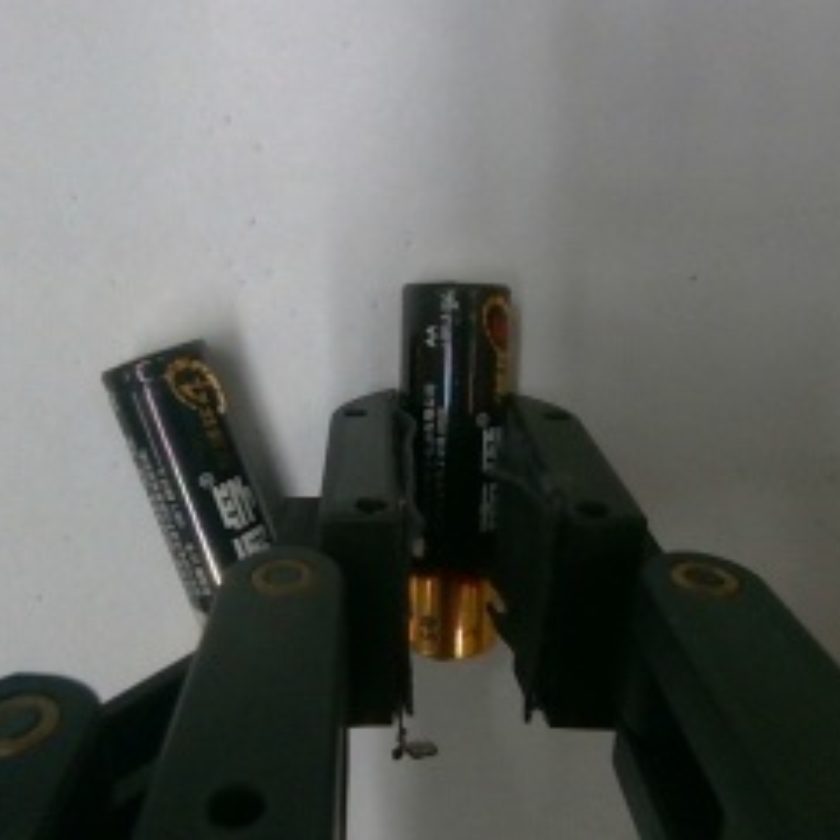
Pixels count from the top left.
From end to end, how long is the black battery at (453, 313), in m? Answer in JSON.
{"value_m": 0.032}
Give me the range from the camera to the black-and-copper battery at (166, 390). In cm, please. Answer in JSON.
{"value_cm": 9.8}
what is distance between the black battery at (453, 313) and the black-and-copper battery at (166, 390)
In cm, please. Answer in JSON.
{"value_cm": 3.8}
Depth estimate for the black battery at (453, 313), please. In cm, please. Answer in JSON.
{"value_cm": 8.7}
